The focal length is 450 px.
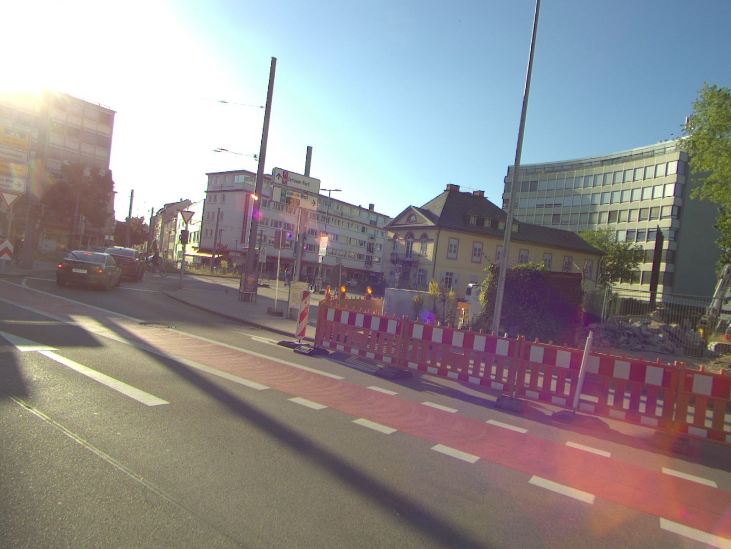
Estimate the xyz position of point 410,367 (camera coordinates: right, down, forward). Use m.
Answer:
(0.84, 1.69, 8.52)

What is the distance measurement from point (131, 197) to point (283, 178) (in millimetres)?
29910

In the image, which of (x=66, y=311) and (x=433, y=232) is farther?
(x=433, y=232)

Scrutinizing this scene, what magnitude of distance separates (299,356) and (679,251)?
7655cm

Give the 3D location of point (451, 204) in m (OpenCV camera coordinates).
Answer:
(11.39, -8.85, 60.46)

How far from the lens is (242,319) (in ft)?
46.0

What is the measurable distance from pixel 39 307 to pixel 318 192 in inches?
339

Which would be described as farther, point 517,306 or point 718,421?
point 517,306

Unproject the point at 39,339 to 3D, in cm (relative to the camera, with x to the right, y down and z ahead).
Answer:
(-531, 101, 719)

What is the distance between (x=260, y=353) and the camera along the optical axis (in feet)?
29.3

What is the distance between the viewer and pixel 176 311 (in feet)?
47.0

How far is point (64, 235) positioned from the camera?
57.0 metres

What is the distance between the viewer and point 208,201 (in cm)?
7720

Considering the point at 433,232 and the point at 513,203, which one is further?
the point at 433,232

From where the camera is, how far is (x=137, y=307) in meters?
13.9

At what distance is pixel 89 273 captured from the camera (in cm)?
1639

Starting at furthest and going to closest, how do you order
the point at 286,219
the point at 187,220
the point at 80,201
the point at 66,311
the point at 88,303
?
the point at 286,219, the point at 80,201, the point at 187,220, the point at 88,303, the point at 66,311

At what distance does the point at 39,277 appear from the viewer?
776 inches

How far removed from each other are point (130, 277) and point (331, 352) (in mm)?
18417

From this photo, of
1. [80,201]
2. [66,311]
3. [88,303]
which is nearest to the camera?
[66,311]

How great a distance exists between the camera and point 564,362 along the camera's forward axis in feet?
23.4

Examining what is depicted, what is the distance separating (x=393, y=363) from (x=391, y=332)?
58 centimetres

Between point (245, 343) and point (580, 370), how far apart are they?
22.2 feet
